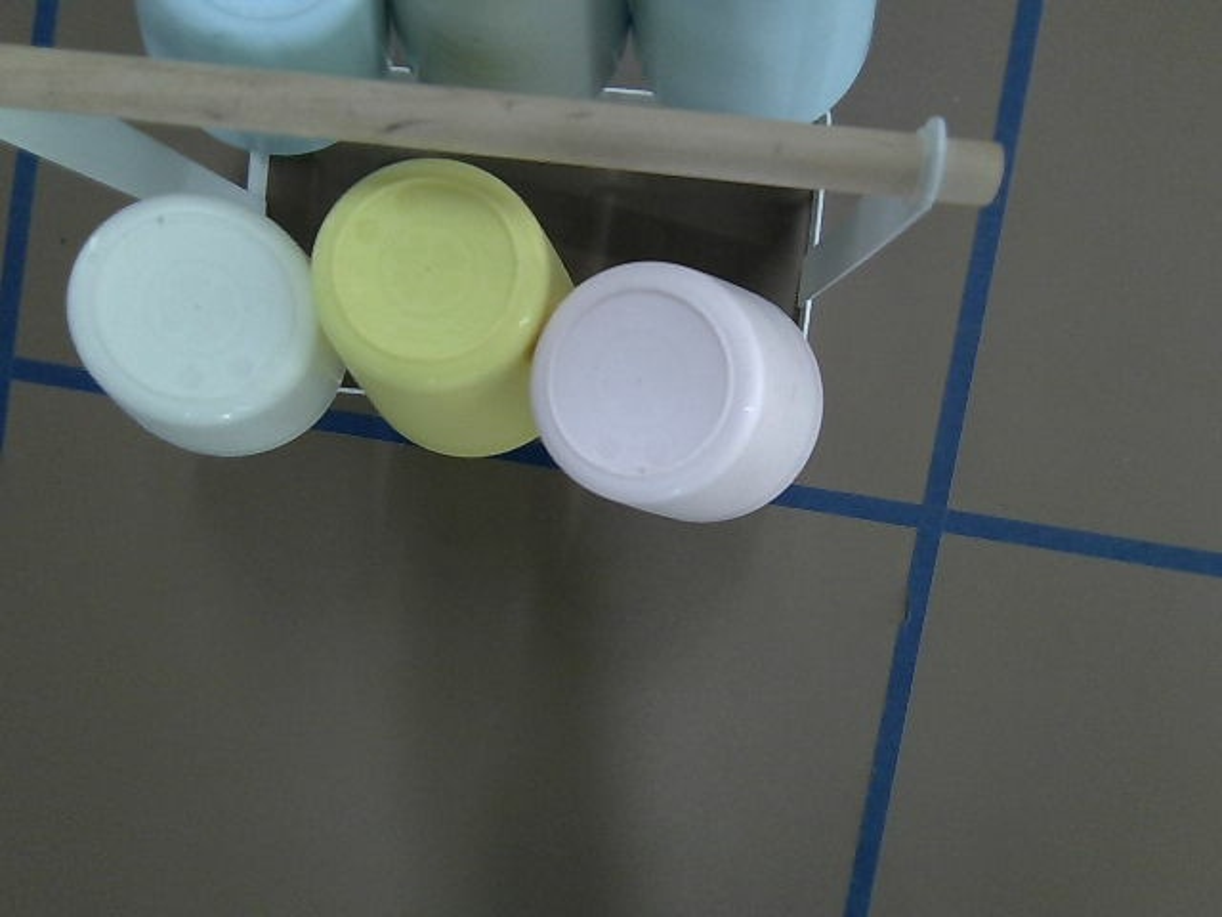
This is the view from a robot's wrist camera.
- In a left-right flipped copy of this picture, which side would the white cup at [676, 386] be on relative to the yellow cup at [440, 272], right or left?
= left
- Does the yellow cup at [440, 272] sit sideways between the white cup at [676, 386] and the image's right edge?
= no
